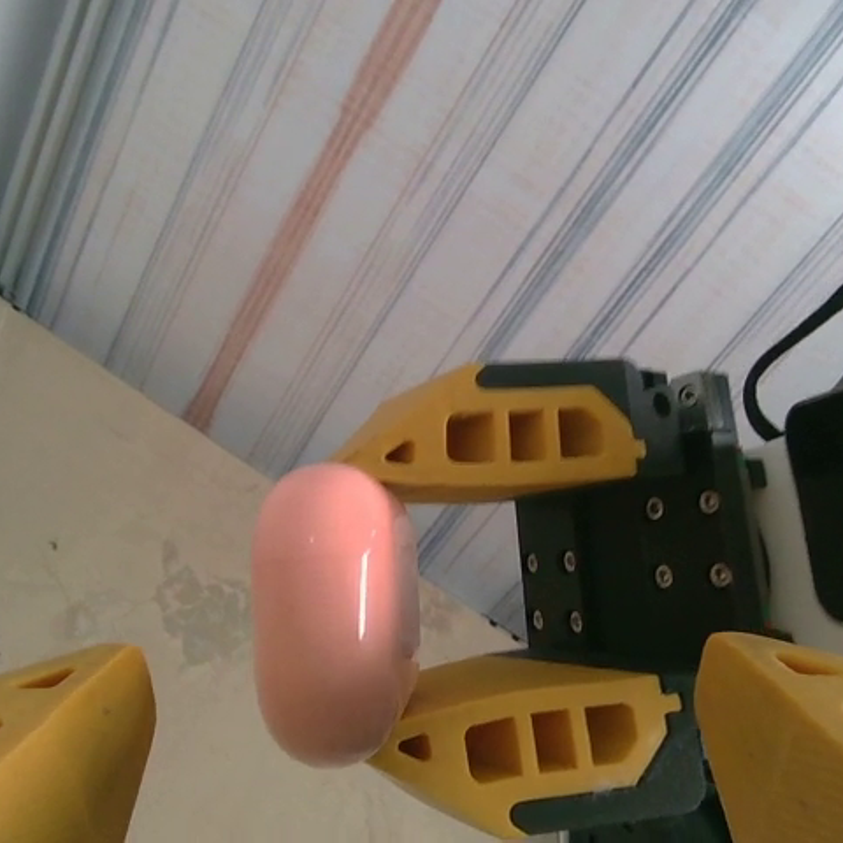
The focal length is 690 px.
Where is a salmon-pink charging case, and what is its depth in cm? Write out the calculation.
Pixel: (336, 578)
Endpoints: (329, 464), (342, 764)
Size in pixels = √((342 - 329)² + (764 - 464)²) = 300 px
True size ≈ 4.3 cm
Distance = focal length · true size / size in pixels = 690 · 4.3 / 300 = 9.9 cm
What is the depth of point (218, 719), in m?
0.470
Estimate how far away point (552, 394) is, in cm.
14.3
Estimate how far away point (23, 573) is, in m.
0.474
